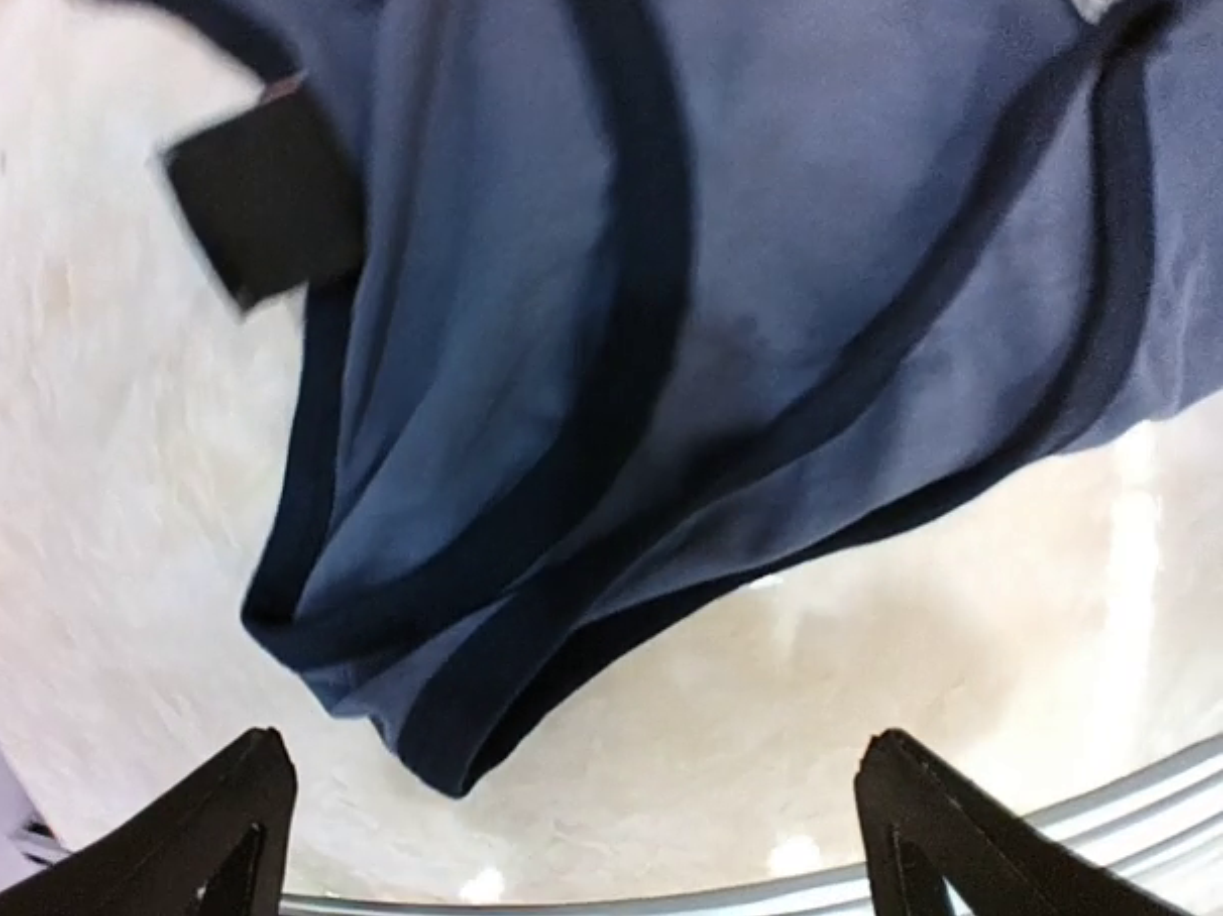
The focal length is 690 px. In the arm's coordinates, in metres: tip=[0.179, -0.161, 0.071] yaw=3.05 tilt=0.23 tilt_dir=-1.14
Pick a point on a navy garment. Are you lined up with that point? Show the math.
Navy garment: at (763, 249)
Where the gripper would land: (601, 622)
Gap right in the image ≈ 0.031 m
Gap up in the image ≈ 0.076 m
Image right, in the arm's axes = (cos(yaw), sin(yaw)) = (cos(3.05), sin(3.05)) = (-0.996, 0.091)
Image up, in the arm's axes = (-sin(yaw), cos(yaw)) = (-0.091, -0.996)
Move = gap right × image right + gap up × image up = 0.031 × (-0.996, 0.091) + 0.076 × (-0.091, -0.996) = (-0.038, -0.073) m
Goal = tip + move = (0.179, -0.161) + (-0.038, -0.073) = (0.141, -0.234) m
Length of the move = √((-0.038)² + (-0.073)²) = 0.082 m
Lined up (within 0.02 m)? 0.082 ≥ 0.02, so no
